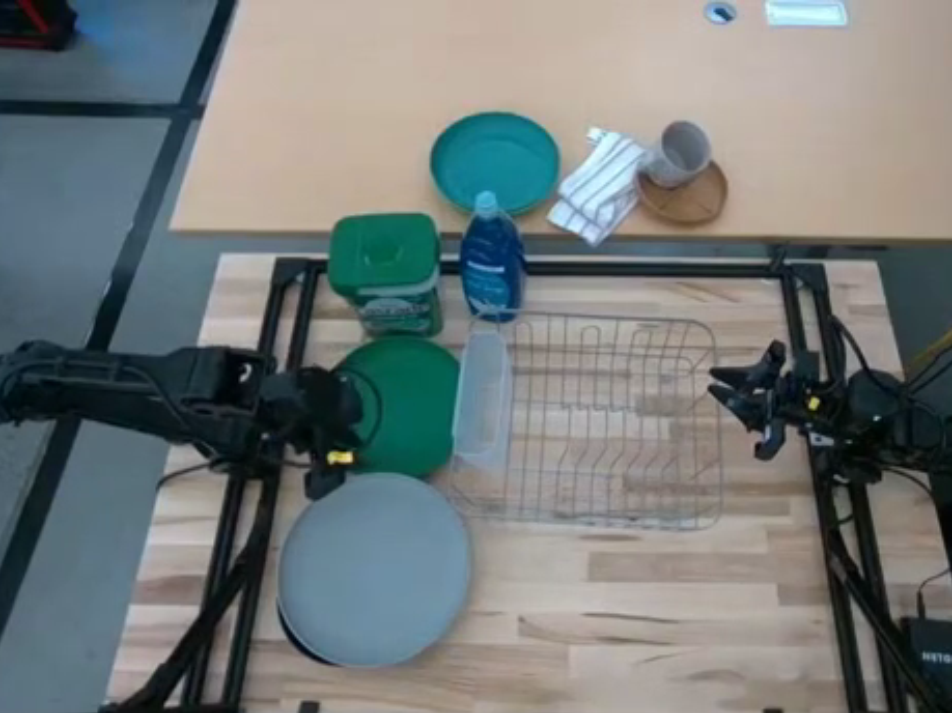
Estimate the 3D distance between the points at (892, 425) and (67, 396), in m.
1.02
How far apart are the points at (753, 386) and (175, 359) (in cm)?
72.3
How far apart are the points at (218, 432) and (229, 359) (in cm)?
19.9
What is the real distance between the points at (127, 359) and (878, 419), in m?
0.87
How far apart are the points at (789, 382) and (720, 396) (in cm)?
9.1
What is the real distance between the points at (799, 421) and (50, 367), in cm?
88.9
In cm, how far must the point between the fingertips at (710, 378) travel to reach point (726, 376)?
2.8
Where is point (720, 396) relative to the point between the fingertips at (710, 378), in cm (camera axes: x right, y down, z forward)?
1.0, 2.5, -1.5
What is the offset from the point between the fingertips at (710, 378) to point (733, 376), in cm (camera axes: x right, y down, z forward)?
3.3, -0.3, 0.9
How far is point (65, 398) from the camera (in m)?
0.80
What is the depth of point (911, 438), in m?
0.85
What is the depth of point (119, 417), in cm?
83.3
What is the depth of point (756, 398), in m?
0.85
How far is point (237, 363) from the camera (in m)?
0.75
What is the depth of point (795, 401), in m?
0.85
